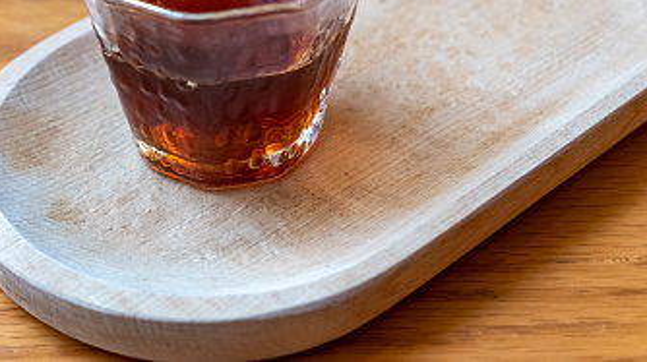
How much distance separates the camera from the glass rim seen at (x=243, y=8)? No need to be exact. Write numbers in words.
four hundred sixty-one millimetres

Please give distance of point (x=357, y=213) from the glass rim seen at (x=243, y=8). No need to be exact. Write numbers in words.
sixty-two millimetres

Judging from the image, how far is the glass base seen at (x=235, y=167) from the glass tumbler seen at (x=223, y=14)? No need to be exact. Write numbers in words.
forty-eight millimetres

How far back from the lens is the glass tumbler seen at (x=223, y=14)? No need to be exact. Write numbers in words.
four hundred twenty-eight millimetres

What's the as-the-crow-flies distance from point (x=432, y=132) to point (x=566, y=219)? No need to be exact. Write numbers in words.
forty-three millimetres

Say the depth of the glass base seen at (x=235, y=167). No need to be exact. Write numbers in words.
four hundred fifty-six millimetres

